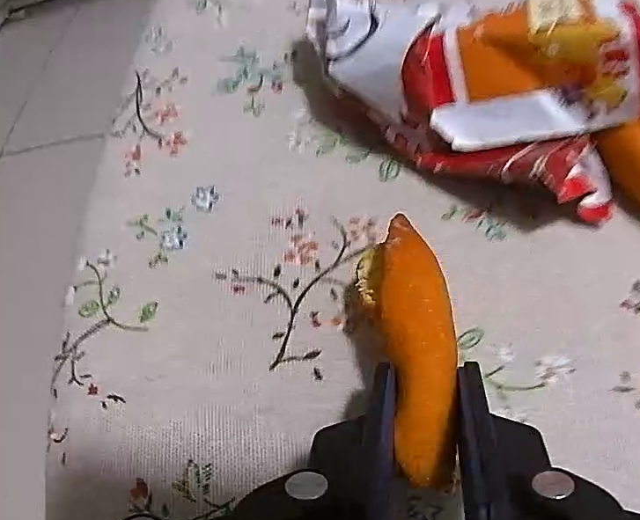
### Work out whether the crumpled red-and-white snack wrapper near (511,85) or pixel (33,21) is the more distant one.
Pixel (33,21).

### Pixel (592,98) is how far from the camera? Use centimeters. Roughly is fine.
14 centimeters.

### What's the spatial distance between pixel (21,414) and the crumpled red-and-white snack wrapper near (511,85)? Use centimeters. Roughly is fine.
69 centimeters.

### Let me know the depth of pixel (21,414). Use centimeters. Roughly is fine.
61 centimeters.

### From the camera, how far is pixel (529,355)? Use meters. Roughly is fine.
0.14 meters.

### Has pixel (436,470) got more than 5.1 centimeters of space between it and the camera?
Yes.

